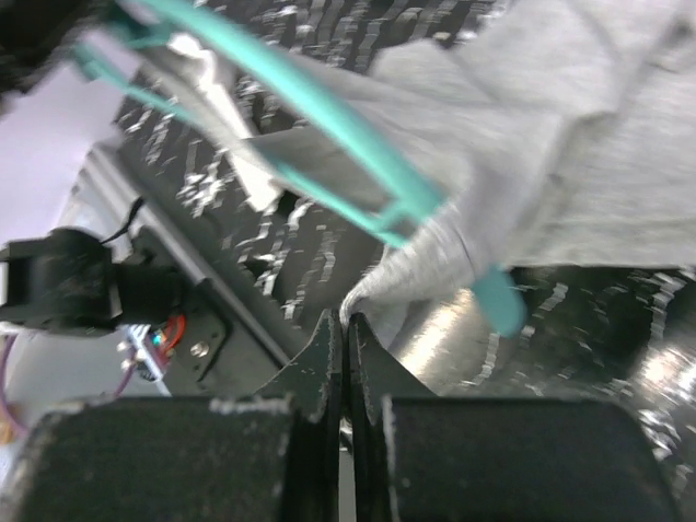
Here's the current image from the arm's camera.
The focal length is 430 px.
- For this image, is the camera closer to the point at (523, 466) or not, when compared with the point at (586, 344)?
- yes
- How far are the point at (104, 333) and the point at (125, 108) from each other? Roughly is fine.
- around 35 centimeters
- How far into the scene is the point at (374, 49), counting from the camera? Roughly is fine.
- around 36 centimeters
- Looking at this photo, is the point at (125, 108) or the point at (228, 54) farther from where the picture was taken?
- the point at (125, 108)
